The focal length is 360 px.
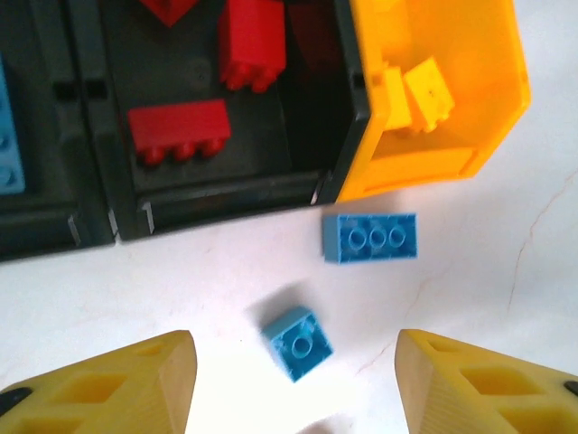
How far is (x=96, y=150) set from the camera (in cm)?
12.8

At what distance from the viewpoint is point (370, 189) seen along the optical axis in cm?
22.1

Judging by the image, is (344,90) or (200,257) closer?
(344,90)

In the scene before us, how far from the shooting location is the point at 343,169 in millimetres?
193

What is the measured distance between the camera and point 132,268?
0.651ft

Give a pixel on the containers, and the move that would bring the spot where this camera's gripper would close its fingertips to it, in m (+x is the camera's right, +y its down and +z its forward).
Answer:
(54,227), offset (-0.102, -0.030, 0.057)

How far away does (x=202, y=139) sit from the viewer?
18.2cm

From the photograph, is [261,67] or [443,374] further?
[261,67]

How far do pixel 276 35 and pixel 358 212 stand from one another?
0.128 m

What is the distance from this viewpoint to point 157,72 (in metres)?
0.205

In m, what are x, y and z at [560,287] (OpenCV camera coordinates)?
(0.266, 0.070, 0.345)

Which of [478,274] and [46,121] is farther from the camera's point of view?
[478,274]

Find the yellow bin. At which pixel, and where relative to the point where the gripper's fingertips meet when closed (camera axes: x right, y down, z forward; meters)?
[433,166], offset (0.095, -0.068, 0.143)

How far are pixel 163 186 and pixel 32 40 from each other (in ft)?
0.321

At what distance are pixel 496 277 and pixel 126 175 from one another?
308 millimetres

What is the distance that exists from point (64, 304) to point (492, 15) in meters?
0.301

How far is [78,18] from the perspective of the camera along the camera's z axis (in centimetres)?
12.2

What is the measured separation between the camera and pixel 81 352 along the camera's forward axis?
0.616 feet

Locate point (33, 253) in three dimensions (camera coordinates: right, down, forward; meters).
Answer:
(-0.113, 0.016, 0.155)
